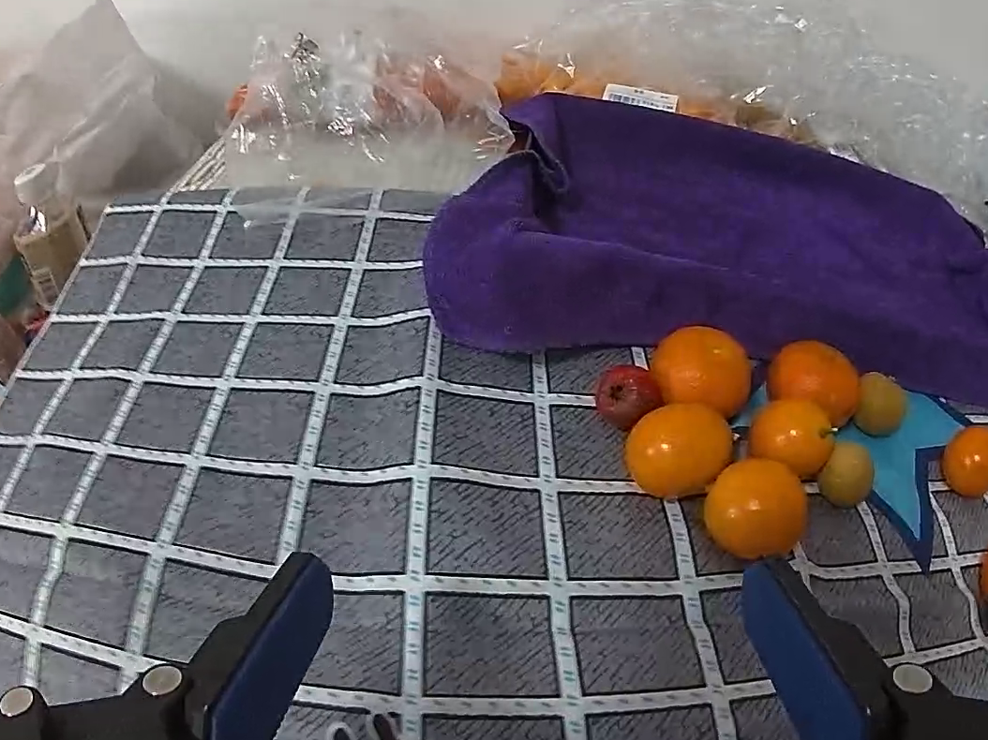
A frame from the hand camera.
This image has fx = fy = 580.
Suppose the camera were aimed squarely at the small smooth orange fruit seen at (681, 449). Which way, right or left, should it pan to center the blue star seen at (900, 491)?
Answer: right
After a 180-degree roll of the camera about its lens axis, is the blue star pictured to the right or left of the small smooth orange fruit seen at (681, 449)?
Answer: left
